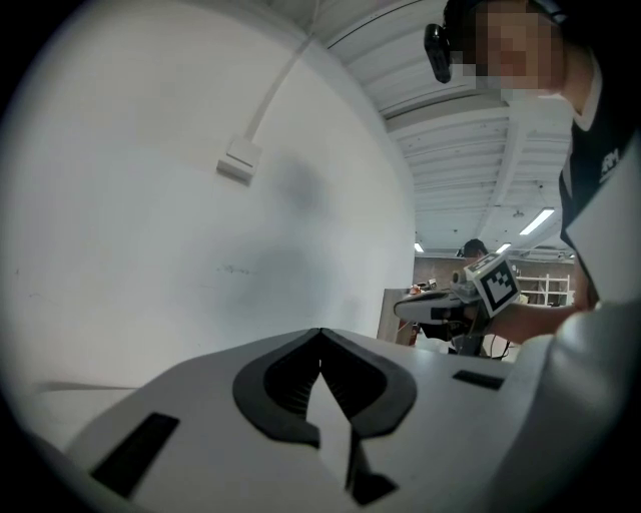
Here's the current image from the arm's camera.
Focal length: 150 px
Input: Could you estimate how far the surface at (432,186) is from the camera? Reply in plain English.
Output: In camera coordinates, the surface at (432,186) has a depth of 192.4 cm.
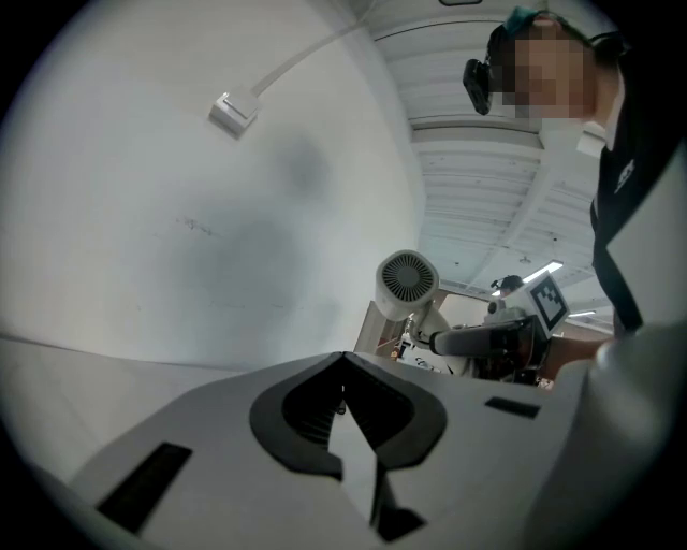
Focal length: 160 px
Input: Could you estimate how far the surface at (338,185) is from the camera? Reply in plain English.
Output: In camera coordinates, the surface at (338,185) has a depth of 57.2 cm.
